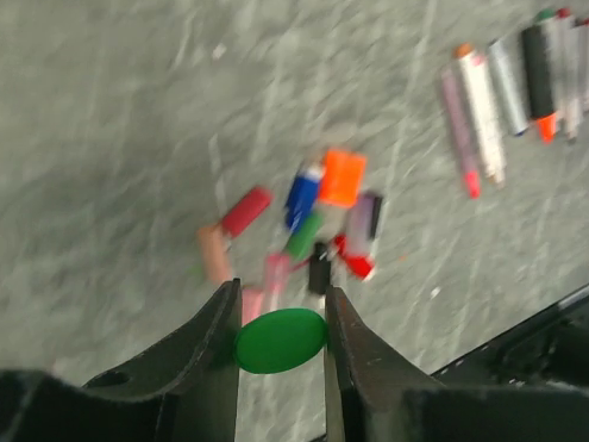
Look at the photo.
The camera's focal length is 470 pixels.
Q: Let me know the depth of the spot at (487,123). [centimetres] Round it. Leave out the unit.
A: 36
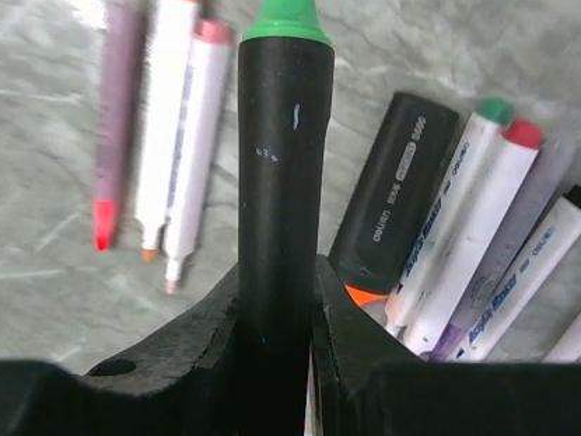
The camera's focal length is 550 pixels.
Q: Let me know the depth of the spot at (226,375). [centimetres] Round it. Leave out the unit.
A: 9
